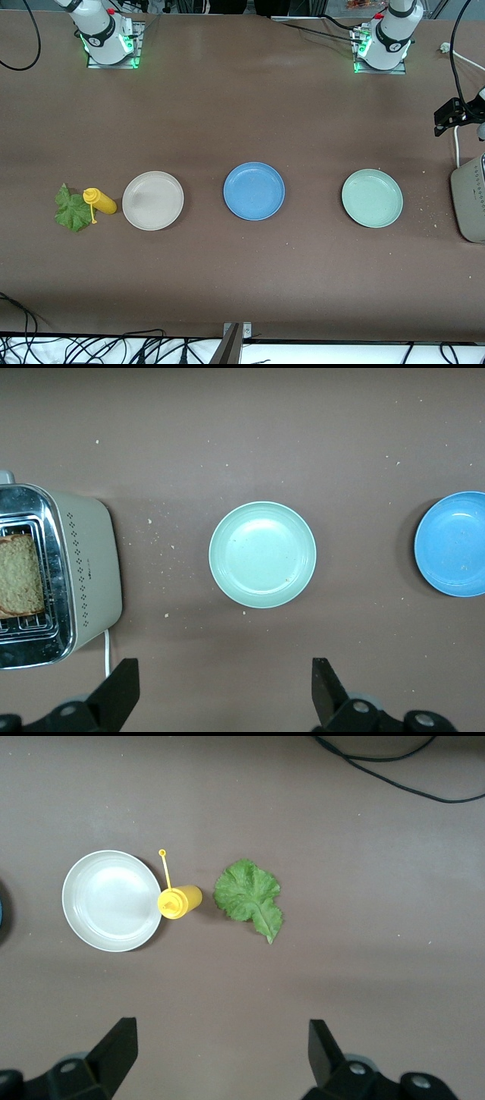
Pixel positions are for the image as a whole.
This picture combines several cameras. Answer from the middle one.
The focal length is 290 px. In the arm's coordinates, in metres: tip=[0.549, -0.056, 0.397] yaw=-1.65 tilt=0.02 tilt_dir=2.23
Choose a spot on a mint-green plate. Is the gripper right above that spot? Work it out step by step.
Mint-green plate: pixel (263, 555)
Spot straight below the gripper: (242, 565)
Gap right in the picture: about 0.041 m
Gap up in the picture: about 0.017 m
Picture right, in the arm's axes = (cos(yaw), sin(yaw)) = (cos(-1.65), sin(-1.65)) = (-0.079, -0.997)
Picture up, in the arm's axes = (-sin(yaw), cos(yaw)) = (0.997, -0.079)
Move = gap right * picture right + gap up * picture up = 0.041 * (-0.079, -0.997) + 0.017 * (0.997, -0.079) = (0.014, -0.042) m
New position = tip + move = (0.549, -0.056) + (0.014, -0.042) = (0.563, -0.098) m
Distance to move = sqrt(0.014^2 + (-0.042)^2) = 0.044 m
Lined up (within 0.02 m)? 0.044 >= 0.02, so no
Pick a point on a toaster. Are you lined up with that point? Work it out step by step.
Toaster: pixel (83, 573)
Spot straight below the gripper: (242, 565)
Gap right in the picture: about -0.228 m
Gap up in the picture: about 0.012 m, ignoring height (the point only appears below the landing spot because of the viewpoint)
Picture right, in the arm's axes = (cos(yaw), sin(yaw)) = (cos(-1.65), sin(-1.65)) = (-0.079, -0.997)
Picture up, in the arm's axes = (-sin(yaw), cos(yaw)) = (0.997, -0.079)
Move = gap right * picture right + gap up * picture up = -0.228 * (-0.079, -0.997) + 0.012 * (0.997, -0.079) = (0.030, 0.226) m
New position = tip + move = (0.549, -0.056) + (0.030, 0.226) = (0.579, 0.170) m
Distance to move = sqrt(0.030^2 + 0.226^2) = 0.228 m
Lined up (within 0.02 m)? 0.228 >= 0.02, so no
